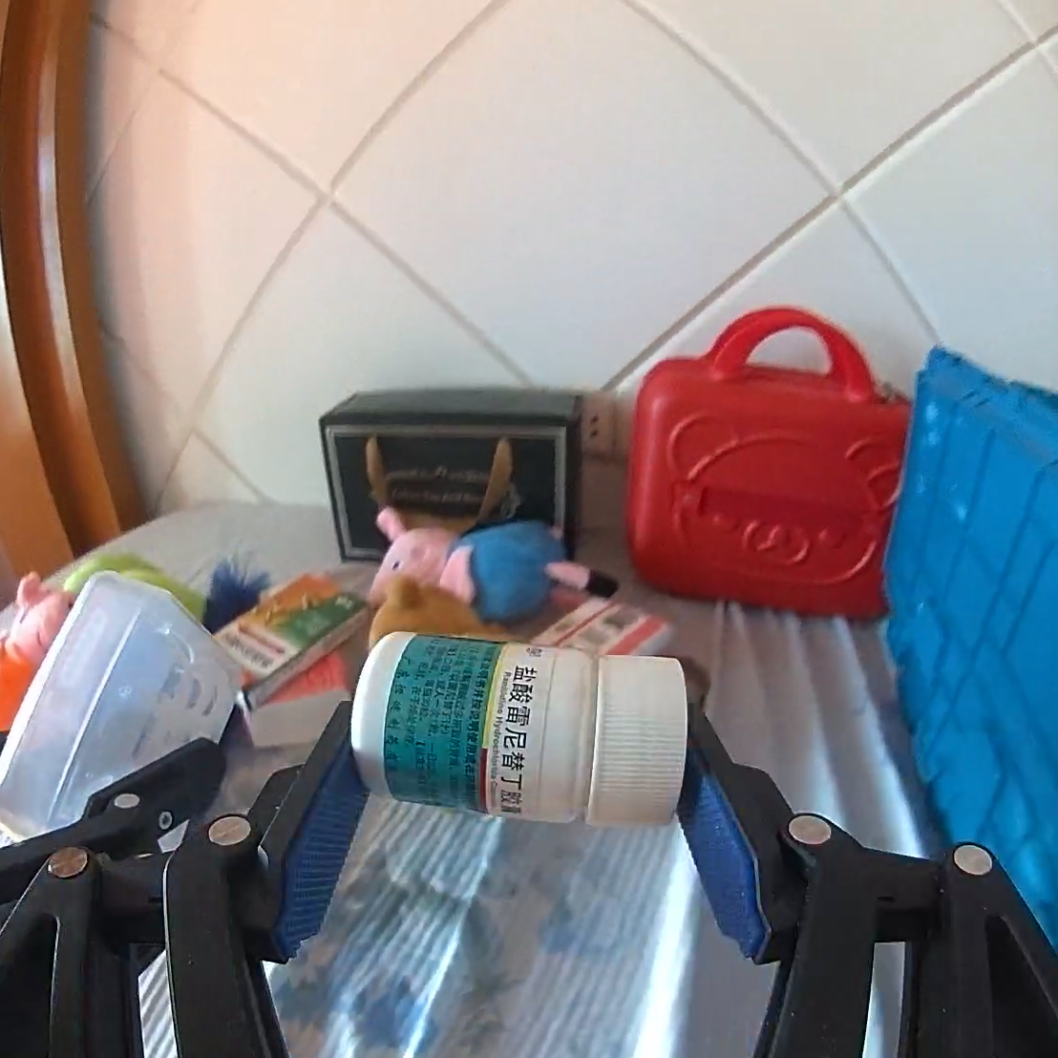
Does the white medicine bottle measure less than 2 inches from side to side? (Y/N)
Y
From this vantage point, how far off is the white medicine bottle?
Looks like 3.4 inches.
